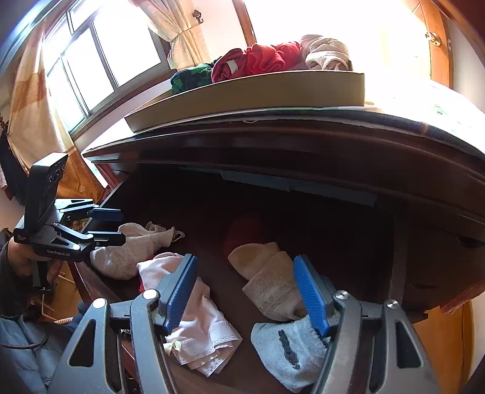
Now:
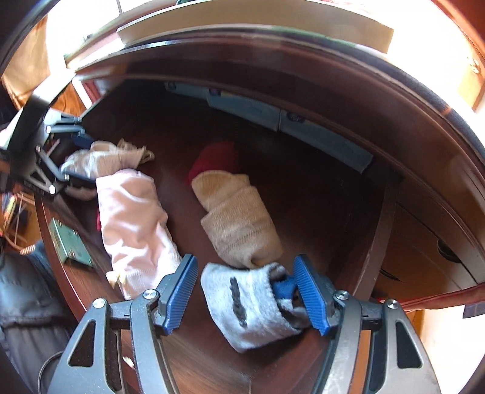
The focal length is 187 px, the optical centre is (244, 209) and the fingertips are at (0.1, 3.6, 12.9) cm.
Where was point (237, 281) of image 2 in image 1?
[284, 332]
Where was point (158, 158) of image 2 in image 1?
[189, 237]
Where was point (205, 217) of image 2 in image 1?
[246, 285]
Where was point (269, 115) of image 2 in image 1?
[279, 180]
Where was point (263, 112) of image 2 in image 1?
[274, 177]
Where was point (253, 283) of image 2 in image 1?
[299, 331]
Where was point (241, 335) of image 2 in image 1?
[296, 376]
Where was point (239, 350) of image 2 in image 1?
[296, 390]
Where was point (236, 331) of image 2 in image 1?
[290, 374]
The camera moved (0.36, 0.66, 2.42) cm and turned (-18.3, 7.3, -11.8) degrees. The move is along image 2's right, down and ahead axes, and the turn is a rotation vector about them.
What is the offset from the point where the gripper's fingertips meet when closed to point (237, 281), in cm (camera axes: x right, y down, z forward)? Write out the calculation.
Same point in image 1: (284, 332)
Lens distortion: too large to triangulate
Estimated depth ≈ 12.7 cm
Right of the camera ≈ -0.5 cm
Down from the camera ≈ 5.2 cm
From the fingertips = (right, down, depth) - fingertips = (-0.5, 5.2, 12.7) - (0.1, 3.6, 12.9) = (-0.6, 1.6, -0.2) cm
Between the fingers? maybe
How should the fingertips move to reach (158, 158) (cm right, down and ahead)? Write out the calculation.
Same point in image 1: (189, 237)
Lens distortion: too large to triangulate
Estimated depth ≈ 23.3 cm
Right of the camera ≈ -12.0 cm
Down from the camera ≈ -7.1 cm
From the fingertips = (right, down, depth) - fingertips = (-12.0, -7.1, 23.3) - (0.1, 3.6, 12.9) = (-12.1, -10.7, 10.4) cm
Between the fingers? no
